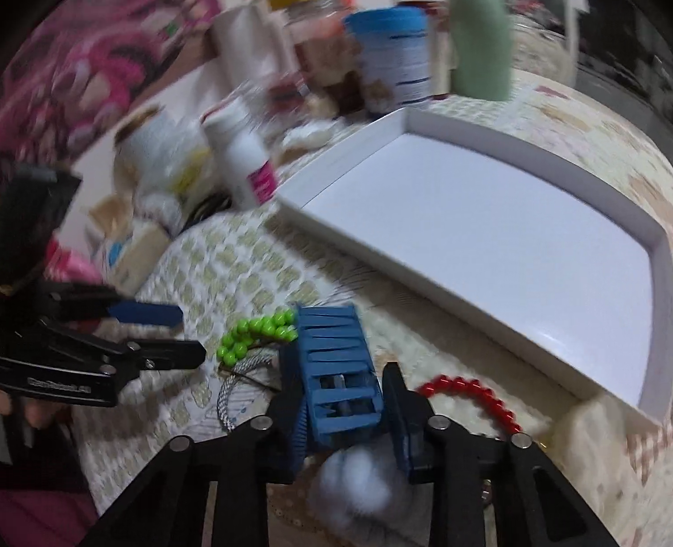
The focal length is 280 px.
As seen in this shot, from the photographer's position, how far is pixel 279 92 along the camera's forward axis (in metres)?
0.322

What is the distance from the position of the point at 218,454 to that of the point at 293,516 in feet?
0.305

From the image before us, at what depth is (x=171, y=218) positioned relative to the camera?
27.1cm

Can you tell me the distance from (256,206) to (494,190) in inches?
9.08

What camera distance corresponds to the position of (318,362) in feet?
0.356

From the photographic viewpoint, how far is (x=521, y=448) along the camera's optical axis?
0.054 meters

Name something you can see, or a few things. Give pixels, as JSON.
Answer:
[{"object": "silver mesh bangle", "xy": [230, 382]}, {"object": "red bead bracelet", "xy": [469, 393]}, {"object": "fluffy white-blue scrunchie", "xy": [359, 483]}, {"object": "blue tin", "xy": [395, 60]}]

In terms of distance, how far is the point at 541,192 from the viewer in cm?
20.4

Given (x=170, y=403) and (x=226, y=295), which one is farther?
(x=226, y=295)

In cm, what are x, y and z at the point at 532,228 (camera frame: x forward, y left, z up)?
(18.2, -16.0, 4.1)

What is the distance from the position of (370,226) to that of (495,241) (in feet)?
0.328

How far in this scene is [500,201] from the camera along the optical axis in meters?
0.206

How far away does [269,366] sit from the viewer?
0.549ft

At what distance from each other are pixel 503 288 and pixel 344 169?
19.0cm

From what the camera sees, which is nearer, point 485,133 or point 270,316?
point 270,316

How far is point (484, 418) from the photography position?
0.118 meters

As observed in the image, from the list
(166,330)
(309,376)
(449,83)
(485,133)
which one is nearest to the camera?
(309,376)

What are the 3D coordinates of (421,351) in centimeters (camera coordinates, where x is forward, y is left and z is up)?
(15.2, -5.0, -4.5)
